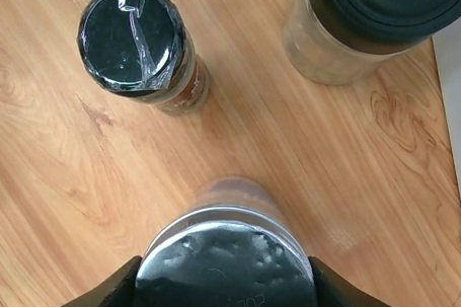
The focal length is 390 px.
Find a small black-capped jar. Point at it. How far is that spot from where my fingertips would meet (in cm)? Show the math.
Where the fingertips would meet: at (227, 266), depth ≈ 14.9 cm
Small black-capped jar: at (135, 42), depth ≈ 14.3 cm
Forward = object depth - fingertip depth = 14.3 - 14.9 = -0.6 cm
Right of the fingertips ≈ -3.4 cm
Down from the fingertips ≈ -8.3 cm
Total distance = sqrt(forward^2 + right^2 + down^2) = sqrt((-0.6)^2 + (-3.4)^2 + (-8.3)^2) = 9.0 cm
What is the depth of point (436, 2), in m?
0.137
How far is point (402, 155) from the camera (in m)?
0.253
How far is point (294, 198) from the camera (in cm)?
25.9
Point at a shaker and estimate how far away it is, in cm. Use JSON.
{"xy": [225, 306], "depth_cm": 11.3}
